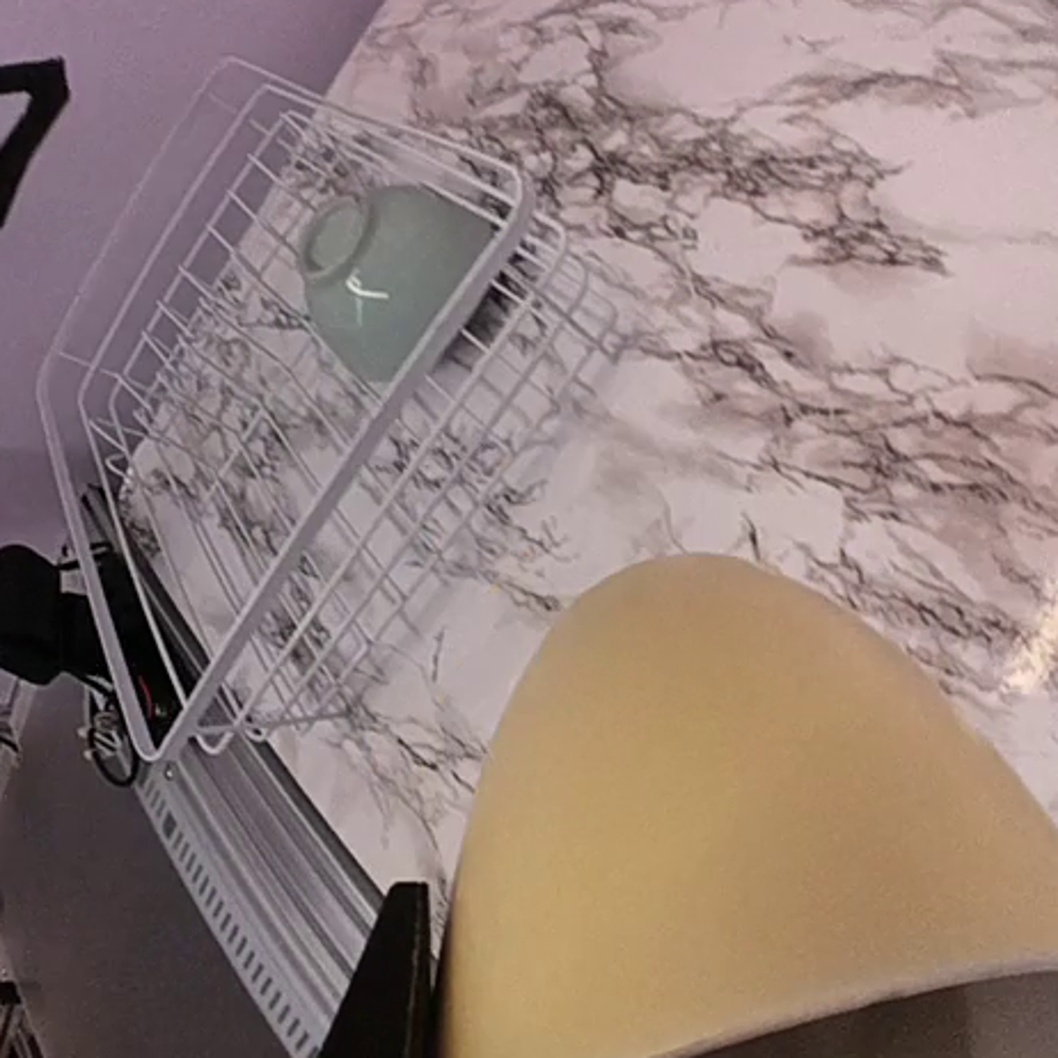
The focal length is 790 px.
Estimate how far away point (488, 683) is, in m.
0.365
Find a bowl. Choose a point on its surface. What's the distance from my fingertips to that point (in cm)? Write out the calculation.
Where the fingertips would meet: pixel (452, 914), depth ≈ 9.4 cm
Bowl: pixel (388, 250), depth ≈ 37.9 cm
Ahead = object depth - fingertip depth = 37.9 - 9.4 = 28.5 cm
Right of the fingertips ≈ -2.9 cm
Down from the fingertips ≈ -18.3 cm
Distance = sqrt(ahead^2 + right^2 + down^2) = sqrt(28.5^2 + (-2.9)^2 + (-18.3)^2) = 34.0 cm
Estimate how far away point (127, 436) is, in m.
0.740
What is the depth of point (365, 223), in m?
0.377
